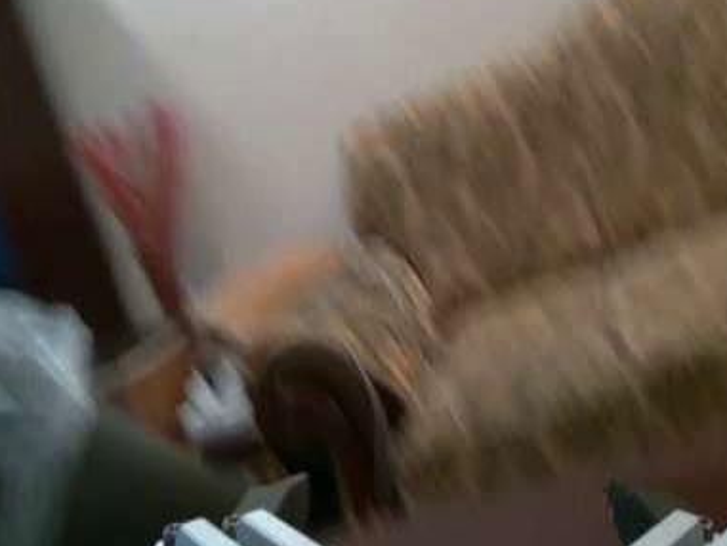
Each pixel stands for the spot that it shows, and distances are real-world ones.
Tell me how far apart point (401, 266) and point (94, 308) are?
1.39 metres

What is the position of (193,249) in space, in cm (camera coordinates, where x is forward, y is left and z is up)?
(262.7, 68.8, 7.2)

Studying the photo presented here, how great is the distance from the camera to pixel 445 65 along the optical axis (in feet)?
7.07

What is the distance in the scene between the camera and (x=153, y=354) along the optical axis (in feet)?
6.29

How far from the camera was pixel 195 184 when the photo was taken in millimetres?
2569

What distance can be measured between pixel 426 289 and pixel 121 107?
144.5 centimetres

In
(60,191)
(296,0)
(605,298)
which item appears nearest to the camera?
(605,298)

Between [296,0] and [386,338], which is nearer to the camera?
[386,338]

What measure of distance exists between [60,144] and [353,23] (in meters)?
1.27

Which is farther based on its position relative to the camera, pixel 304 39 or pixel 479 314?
pixel 304 39

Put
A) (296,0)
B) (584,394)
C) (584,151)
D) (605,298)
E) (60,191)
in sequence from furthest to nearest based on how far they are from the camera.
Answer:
(60,191)
(296,0)
(584,151)
(605,298)
(584,394)

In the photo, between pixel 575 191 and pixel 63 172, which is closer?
pixel 575 191

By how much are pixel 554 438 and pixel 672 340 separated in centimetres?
28.5

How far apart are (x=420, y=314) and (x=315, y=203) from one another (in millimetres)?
738

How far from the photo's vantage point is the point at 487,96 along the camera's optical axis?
73.75 inches

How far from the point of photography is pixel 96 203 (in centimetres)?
269.8

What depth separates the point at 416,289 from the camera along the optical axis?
6.295ft

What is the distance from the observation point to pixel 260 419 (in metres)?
1.53

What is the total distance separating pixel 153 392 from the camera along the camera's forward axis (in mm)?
1860

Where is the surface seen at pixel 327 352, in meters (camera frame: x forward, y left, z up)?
(1.474, 0.082, -0.140)

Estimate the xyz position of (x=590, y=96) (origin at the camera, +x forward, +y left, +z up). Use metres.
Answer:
(1.771, -0.668, 0.390)

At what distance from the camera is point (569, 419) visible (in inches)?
49.46

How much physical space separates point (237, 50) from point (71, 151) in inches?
30.31
